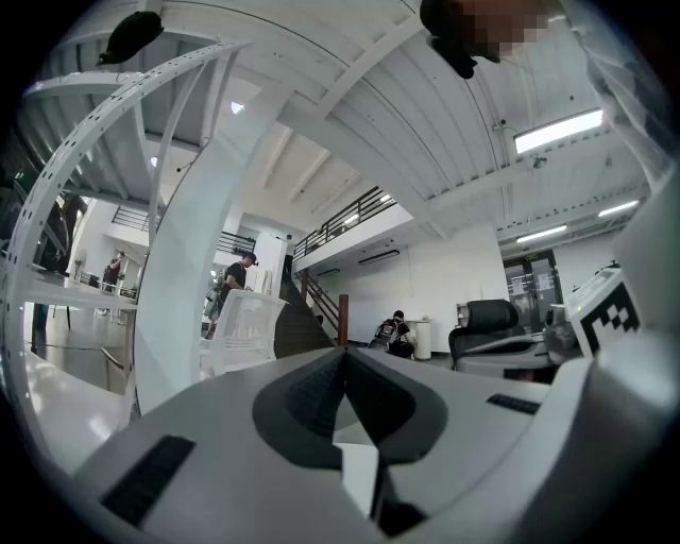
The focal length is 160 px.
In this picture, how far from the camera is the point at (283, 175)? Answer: 559.3 cm
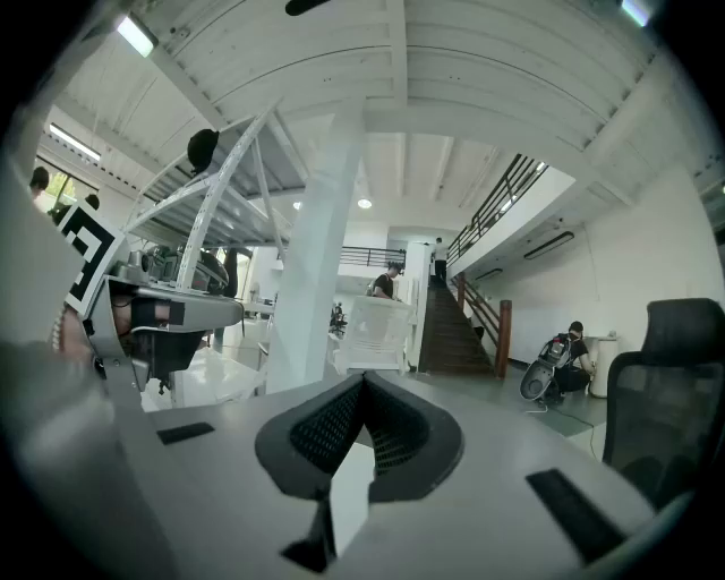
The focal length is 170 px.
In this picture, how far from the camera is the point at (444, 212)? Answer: 620.4 cm
